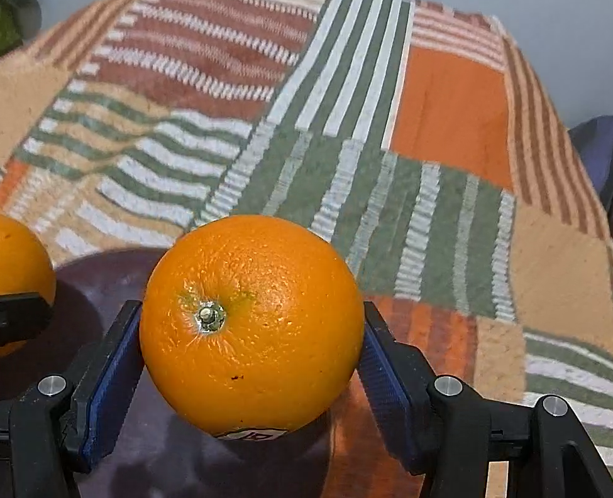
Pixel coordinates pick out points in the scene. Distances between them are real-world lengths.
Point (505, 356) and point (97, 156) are 0.330 m apart.
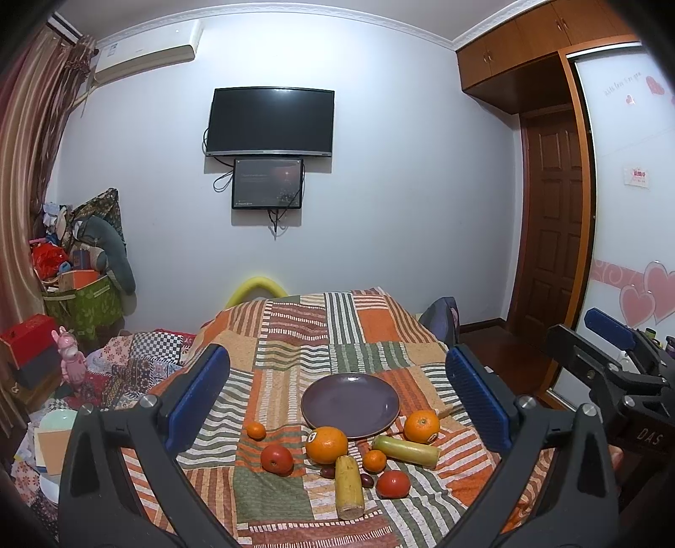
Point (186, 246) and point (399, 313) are 1.266 m apart.
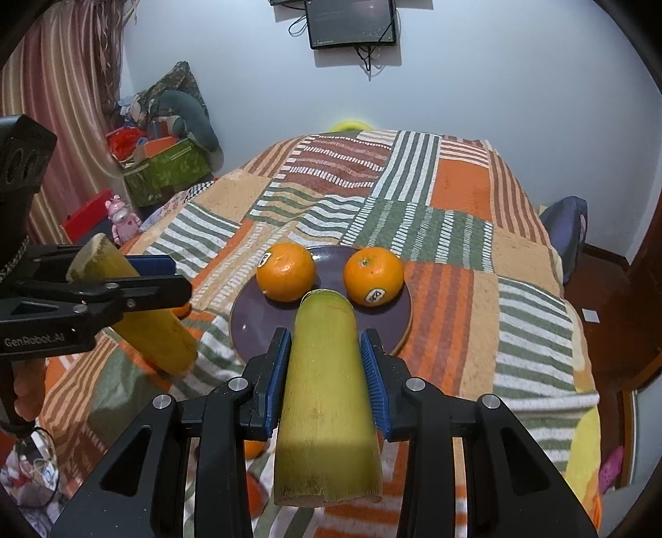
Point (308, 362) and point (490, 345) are 0.212 m apart.
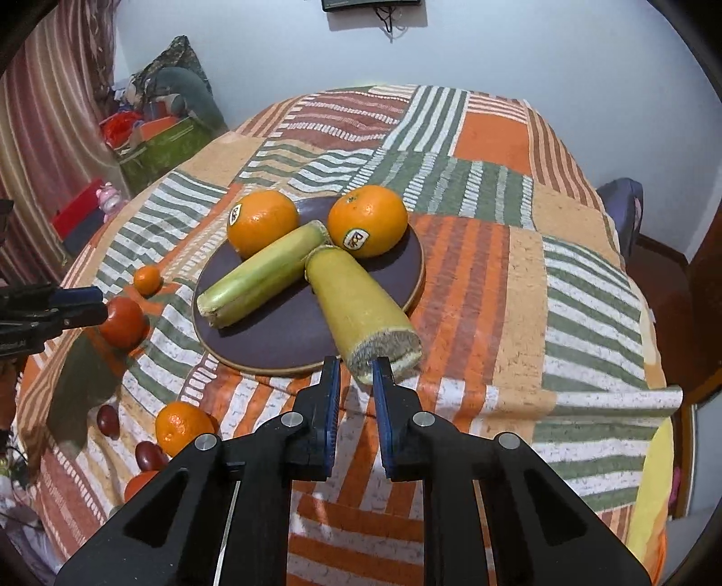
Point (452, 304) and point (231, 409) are 0.164 m apart.
